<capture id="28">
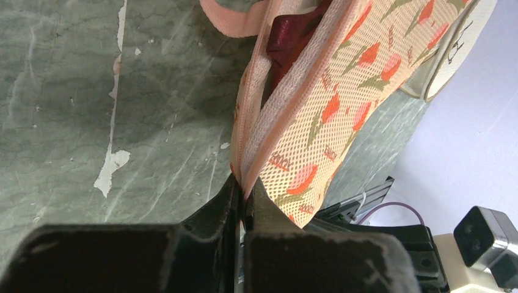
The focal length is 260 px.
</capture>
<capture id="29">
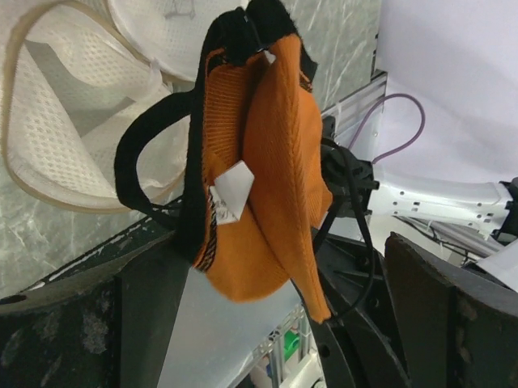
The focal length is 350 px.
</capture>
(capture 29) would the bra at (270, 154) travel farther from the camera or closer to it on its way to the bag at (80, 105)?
Farther.
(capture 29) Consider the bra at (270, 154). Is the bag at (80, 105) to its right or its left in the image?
Left.
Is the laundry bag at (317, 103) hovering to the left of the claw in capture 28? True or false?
False.
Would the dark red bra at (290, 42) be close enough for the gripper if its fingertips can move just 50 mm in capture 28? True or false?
False.
